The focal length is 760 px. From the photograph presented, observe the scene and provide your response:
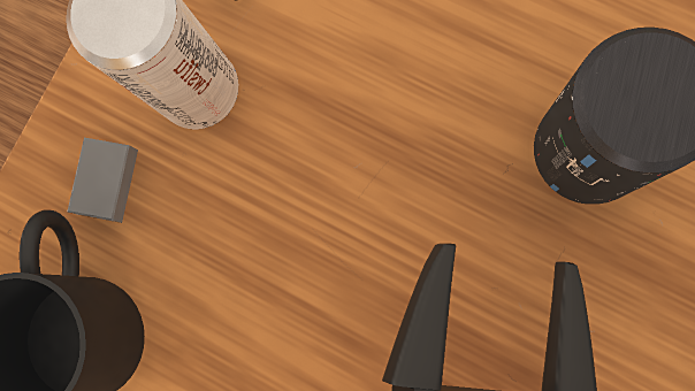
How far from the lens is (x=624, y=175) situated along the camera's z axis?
34.9cm

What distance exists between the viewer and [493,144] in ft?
1.514

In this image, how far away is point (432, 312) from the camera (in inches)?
13.65

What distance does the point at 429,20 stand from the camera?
475mm

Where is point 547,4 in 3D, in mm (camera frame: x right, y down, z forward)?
(122, -117, 470)

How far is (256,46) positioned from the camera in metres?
0.483

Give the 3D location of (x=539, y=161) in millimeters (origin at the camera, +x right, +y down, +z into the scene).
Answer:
(111, -20, 443)

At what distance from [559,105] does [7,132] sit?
1.336m

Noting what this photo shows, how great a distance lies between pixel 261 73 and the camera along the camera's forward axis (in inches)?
18.91

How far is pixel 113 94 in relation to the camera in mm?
487

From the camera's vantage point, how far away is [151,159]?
1.572 ft

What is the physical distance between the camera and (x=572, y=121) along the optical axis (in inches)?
13.68

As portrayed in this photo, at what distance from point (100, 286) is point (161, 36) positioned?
167 millimetres

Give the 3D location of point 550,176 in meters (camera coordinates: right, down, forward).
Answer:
(0.115, -0.011, 0.433)
